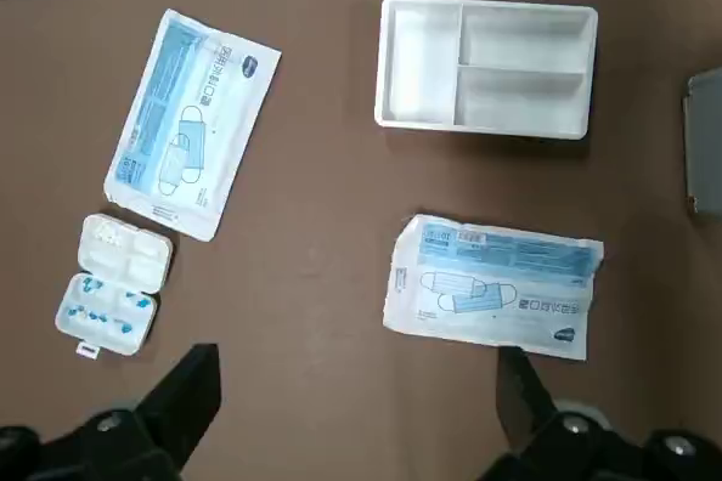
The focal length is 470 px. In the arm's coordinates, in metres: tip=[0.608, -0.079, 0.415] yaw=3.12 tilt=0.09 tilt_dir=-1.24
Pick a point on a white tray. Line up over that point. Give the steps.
White tray: pixel (466, 66)
Going straight down, the gripper lands at: (396, 227)
Error right in the picture ~ 0.081 m
Error up in the picture ~ 0.187 m
Picture right, in the arm's axes = (cos(yaw), sin(yaw)) = (cos(3.12), sin(3.12)) = (-1.000, 0.022)
Picture up, in the arm's axes = (-sin(yaw), cos(yaw)) = (-0.022, -1.000)
Move = error right * picture right + error up * picture up = 0.081 * (-1.000, 0.022) + 0.187 * (-0.022, -1.000) = (-0.085, -0.185) m
New position = tip + move = (0.608, -0.079) + (-0.085, -0.185) = (0.523, -0.264) m
Distance to move = sqrt((-0.085)**2 + (-0.185)**2) = 0.204 m
Lined up before the move (within 0.02 m)? 0.204 >= 0.02, so no
